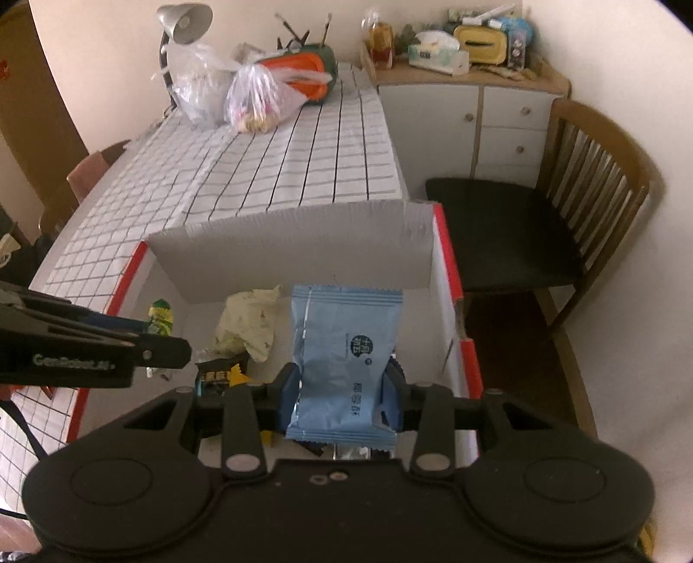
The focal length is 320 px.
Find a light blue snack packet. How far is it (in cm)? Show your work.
Pixel: (344, 347)
Edge pixels: (340, 444), (347, 288)
Span in pixels = √((347 − 340)² + (444 − 288)²) = 156 px
Real span ≈ 7.2 cm
Depth = focal length × real span ÷ span in pixels = 320 × 7.2 ÷ 156 = 14.8 cm
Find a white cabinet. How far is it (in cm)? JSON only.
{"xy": [472, 103], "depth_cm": 72.1}
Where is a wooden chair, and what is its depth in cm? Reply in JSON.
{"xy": [585, 195], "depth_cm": 67.3}
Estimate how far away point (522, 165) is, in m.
0.856
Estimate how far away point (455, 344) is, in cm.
18.6
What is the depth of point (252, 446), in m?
0.062
